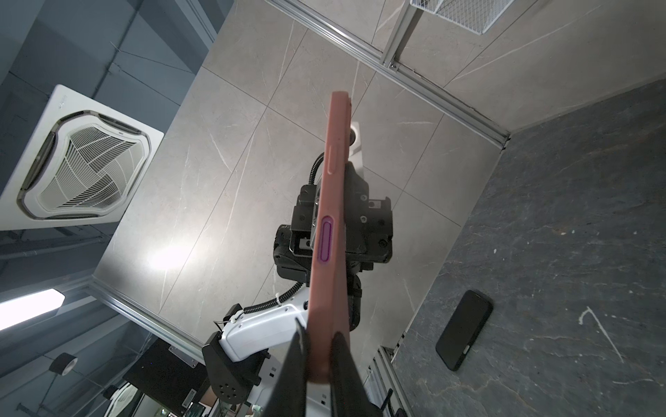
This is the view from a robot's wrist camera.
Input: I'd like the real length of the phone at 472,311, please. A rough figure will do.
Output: roughly 15 centimeters
